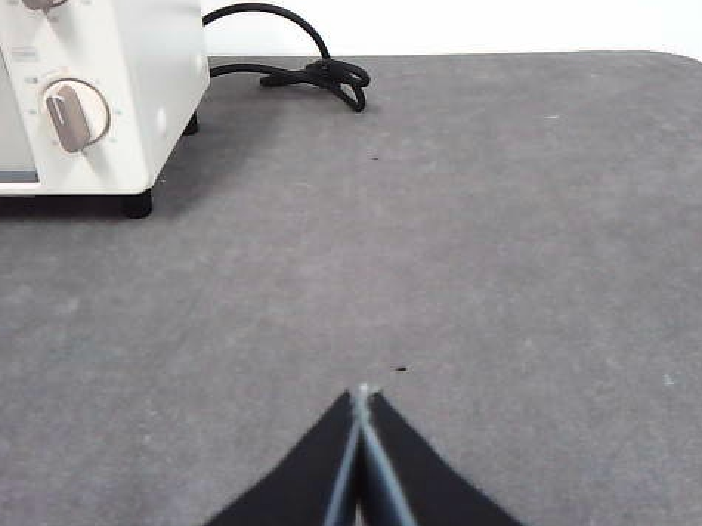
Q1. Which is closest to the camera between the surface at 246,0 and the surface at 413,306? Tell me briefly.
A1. The closer one is the surface at 413,306.

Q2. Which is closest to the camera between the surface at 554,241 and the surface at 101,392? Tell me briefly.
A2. The closer one is the surface at 101,392.

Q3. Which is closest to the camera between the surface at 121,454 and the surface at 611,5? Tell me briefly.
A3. The closer one is the surface at 121,454.

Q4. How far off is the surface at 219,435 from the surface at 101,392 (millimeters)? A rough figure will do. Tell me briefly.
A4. approx 62 mm

